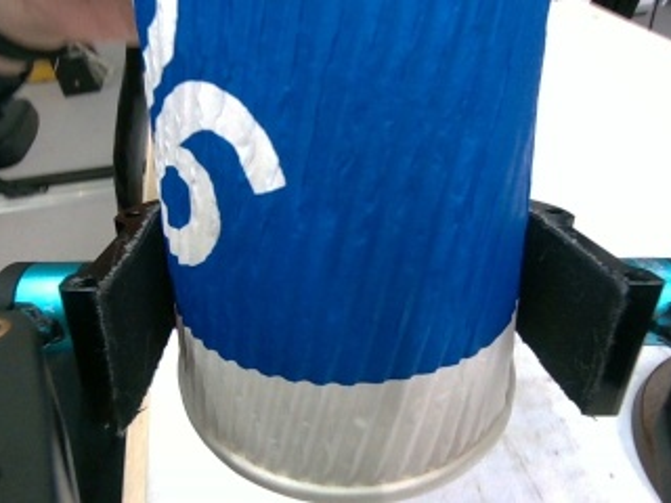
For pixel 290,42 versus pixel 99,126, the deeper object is pixel 99,126.
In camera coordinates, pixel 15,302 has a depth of 7.7 cm.
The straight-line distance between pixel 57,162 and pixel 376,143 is 219.1 cm.
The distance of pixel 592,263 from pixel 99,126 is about 236.5 cm.
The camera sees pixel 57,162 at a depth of 186.0 cm.
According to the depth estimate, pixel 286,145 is 6.4 cm from the camera.
